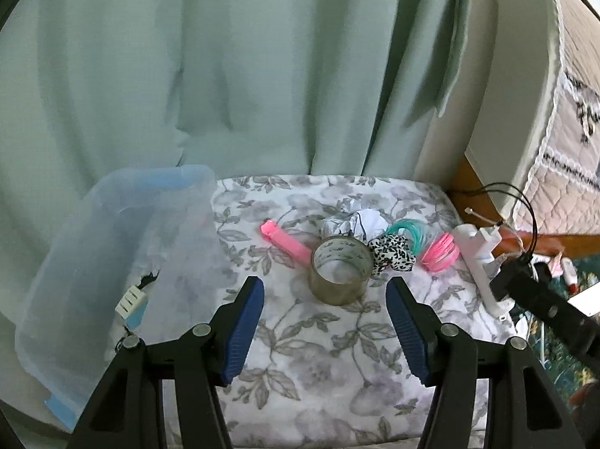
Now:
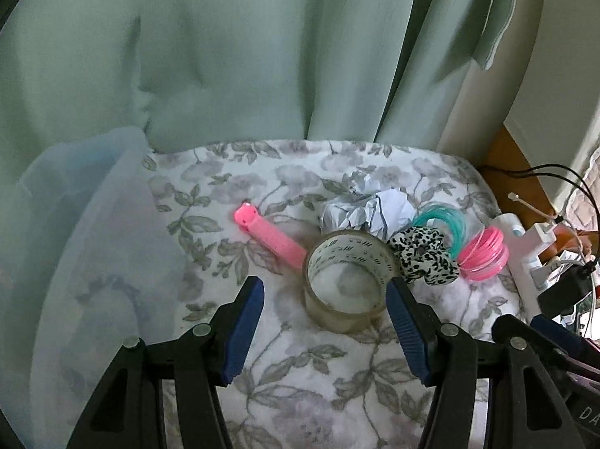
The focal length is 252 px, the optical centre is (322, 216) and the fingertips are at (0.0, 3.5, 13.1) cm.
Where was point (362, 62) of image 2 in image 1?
[350, 117]
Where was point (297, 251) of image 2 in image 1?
[305, 252]
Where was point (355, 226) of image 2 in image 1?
[344, 233]
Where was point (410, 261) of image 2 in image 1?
[380, 254]
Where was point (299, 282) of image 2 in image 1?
[307, 273]
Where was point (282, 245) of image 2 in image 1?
[295, 248]
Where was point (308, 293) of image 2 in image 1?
[313, 279]
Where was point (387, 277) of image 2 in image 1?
[367, 268]
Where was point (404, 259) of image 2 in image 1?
[375, 252]
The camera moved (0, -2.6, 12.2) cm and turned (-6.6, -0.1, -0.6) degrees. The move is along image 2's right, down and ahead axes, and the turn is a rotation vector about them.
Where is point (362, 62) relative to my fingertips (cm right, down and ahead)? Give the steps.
In image 1: (350, 117)
Lens distortion: too large to triangulate
Depth ≈ 26.3 cm
Right of the camera ≈ 4.8 cm
Down from the camera ≈ -19.0 cm
From the fingertips = (right, down, depth) − fingertips = (4.8, -19.0, 26.3) − (0.0, 3.5, 13.1) = (4.8, -22.5, 13.2) cm
Between the fingers? no
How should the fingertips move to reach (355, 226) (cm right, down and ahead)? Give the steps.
In image 1: (344, 233)
Lens distortion: small
With the camera's turn undone = (344, 233) rotated by (6.6, 0.1, 0.6) degrees = (344, 204)
Shift in y = 204 − 226 = -22 px
Pixels from centre = 204 − 216 = -12 px
Depth = (focal length × move down − pixels from centre × move ahead) / shift = (252 × (-2.6) − (-12) × 12.2) / (-22) = (-655.2 − (-146.4)) / (-22) = -508.8 / (-22) = 23.1 cm
Right of the camera = (x − centre x) × depth / focal length = (355 − 322) × 23.1 / 252 = 3.0 cm
Down from the camera = (y − centre y) × depth / focal length = (226 − 216) × 23.1 / 252 = 0.9 cm
From the fingertips = (right, down, depth) − fingertips = (3.0, 0.9, 23.1) − (0.0, 3.5, 13.1) = (3.0, -2.6, 10.0) cm
Between the fingers? no
